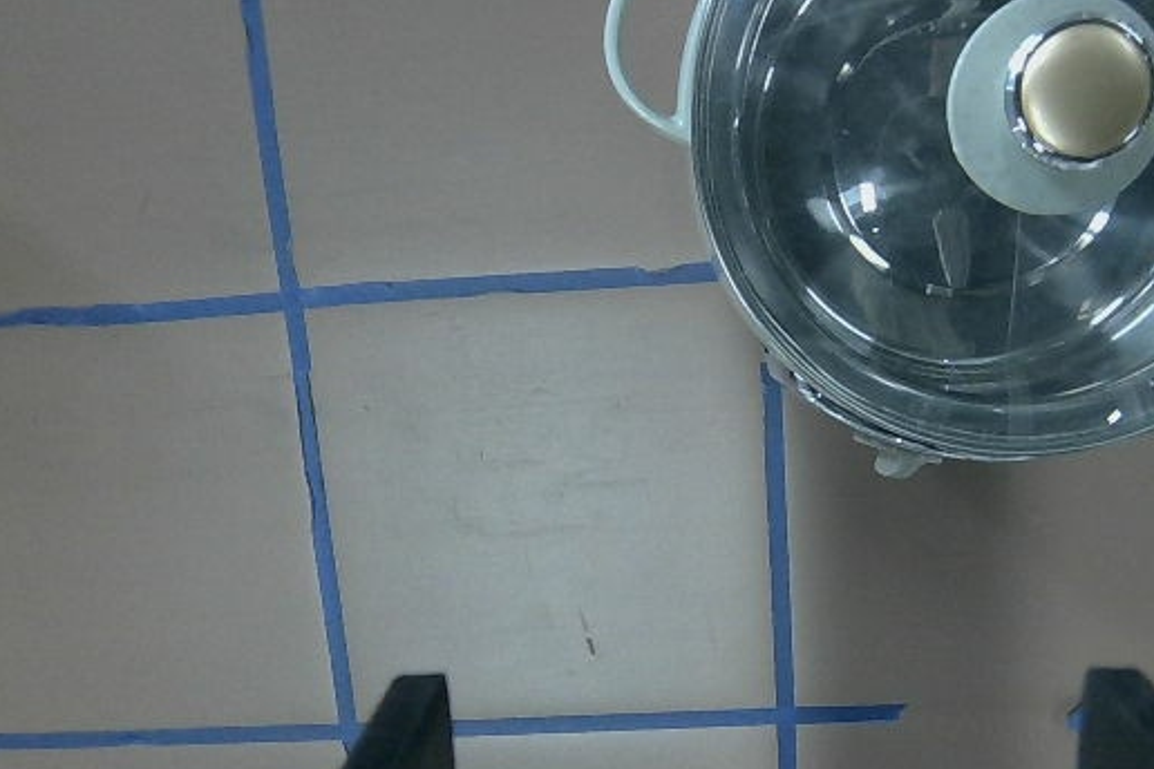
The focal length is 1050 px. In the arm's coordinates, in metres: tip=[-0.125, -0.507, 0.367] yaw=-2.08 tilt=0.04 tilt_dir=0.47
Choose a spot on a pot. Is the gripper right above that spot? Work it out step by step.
Pot: at (1036, 168)
Going straight down, the gripper lands at: (751, 383)
Gap right in the image ≈ 0.085 m
Gap up in the image ≈ 0.089 m
Image right, in the arm's axes = (cos(yaw), sin(yaw)) = (cos(-2.08), sin(-2.08)) = (-0.487, -0.873)
Image up, in the arm's axes = (-sin(yaw), cos(yaw)) = (0.873, -0.487)
Move = gap right × image right + gap up × image up = 0.085 × (-0.487, -0.873) + 0.089 × (0.873, -0.487) = (0.036, -0.118) m
New position = tip + move = (-0.125, -0.507) + (0.036, -0.118) = (-0.089, -0.625) m
Length of the move = √(0.036² + (-0.118)²) = 0.123 m
Lined up (within 0.02 m)? 0.123 ≥ 0.02, so no
